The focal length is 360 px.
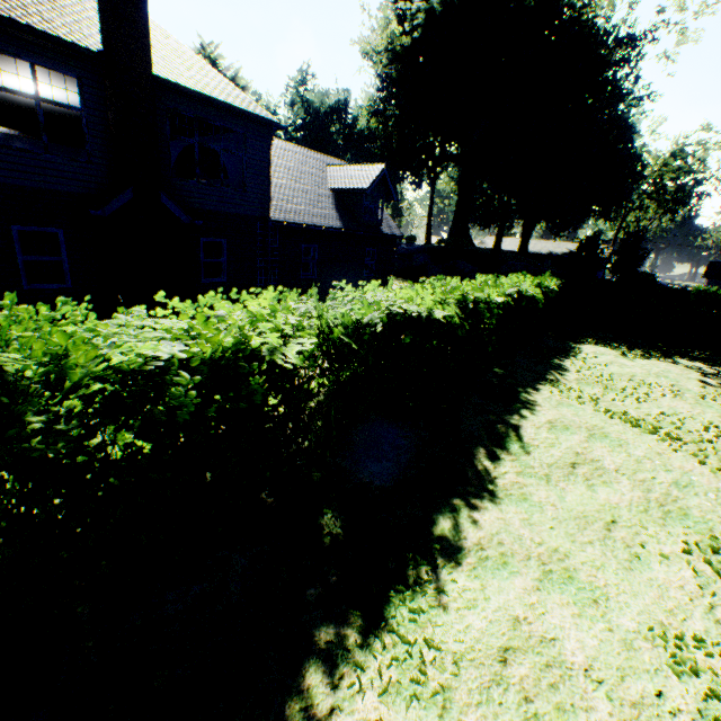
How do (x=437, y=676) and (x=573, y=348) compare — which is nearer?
(x=437, y=676)

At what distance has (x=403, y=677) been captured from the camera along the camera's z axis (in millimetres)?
3125

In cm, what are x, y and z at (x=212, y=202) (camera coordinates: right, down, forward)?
(-531, -567, 1292)

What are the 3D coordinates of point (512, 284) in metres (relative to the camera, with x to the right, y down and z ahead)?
(4.68, -2.35, 11.13)

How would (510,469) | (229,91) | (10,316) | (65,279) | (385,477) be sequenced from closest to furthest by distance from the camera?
(10,316), (385,477), (510,469), (65,279), (229,91)

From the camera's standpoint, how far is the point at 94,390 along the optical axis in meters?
2.84

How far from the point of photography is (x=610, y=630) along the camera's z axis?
357 centimetres

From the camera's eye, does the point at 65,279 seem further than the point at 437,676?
Yes

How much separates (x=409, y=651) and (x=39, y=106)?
13.5 metres

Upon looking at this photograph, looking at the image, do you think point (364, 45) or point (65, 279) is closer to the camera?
point (65, 279)

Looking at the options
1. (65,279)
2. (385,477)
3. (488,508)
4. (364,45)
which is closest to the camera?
(488,508)

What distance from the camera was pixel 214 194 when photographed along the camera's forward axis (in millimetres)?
12906

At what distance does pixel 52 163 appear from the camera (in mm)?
9359

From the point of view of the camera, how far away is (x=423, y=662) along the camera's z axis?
3.24 m

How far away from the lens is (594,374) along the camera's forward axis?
36.4 feet

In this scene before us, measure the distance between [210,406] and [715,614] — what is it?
582cm

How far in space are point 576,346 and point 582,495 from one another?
10281 mm

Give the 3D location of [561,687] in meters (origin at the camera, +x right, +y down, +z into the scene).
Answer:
(1.72, 2.80, 3.09)

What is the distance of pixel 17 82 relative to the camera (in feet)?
37.9

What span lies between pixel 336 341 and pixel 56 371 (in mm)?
3334

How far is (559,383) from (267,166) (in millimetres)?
13103

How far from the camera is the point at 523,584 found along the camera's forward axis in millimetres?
4016

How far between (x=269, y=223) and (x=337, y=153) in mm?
53541
